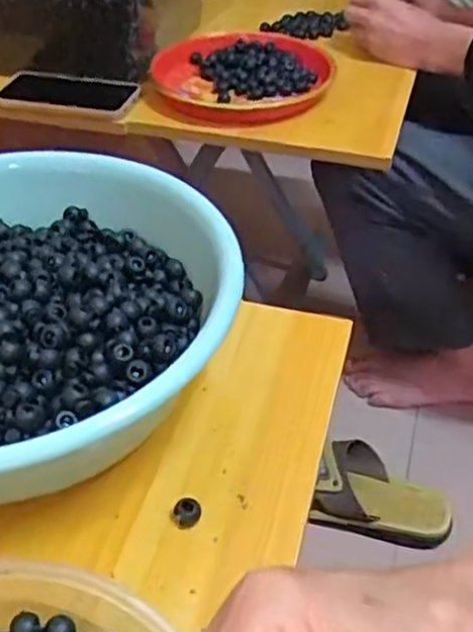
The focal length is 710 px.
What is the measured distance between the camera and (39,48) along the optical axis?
0.839 m

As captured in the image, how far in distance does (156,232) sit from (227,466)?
186 millimetres

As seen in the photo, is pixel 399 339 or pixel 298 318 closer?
pixel 298 318

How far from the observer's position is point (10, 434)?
0.393 meters

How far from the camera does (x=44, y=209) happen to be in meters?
0.556

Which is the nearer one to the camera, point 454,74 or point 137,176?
point 137,176

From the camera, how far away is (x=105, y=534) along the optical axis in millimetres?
424

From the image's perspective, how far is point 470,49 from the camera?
2.734 ft

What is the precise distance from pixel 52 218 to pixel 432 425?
0.730 meters

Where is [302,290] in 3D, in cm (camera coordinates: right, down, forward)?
(12.0, -4.7, 130.4)

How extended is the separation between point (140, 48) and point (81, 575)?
676 millimetres

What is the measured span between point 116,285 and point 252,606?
281mm

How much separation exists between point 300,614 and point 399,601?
3.3 centimetres

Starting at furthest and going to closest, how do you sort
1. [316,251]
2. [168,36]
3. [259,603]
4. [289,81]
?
[316,251]
[168,36]
[289,81]
[259,603]

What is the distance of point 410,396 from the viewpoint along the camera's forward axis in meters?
1.110

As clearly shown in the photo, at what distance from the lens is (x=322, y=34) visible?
0.957 meters

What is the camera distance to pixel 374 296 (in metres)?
1.041

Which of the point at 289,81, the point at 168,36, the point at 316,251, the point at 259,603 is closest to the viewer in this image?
the point at 259,603

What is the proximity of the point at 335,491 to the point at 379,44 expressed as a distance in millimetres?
564

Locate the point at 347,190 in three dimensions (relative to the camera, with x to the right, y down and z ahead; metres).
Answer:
(0.138, -0.157, 0.891)

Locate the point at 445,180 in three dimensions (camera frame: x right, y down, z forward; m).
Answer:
(0.246, -0.160, 0.847)

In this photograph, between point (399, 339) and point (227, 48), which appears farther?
point (399, 339)

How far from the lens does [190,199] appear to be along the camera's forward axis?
1.669 ft
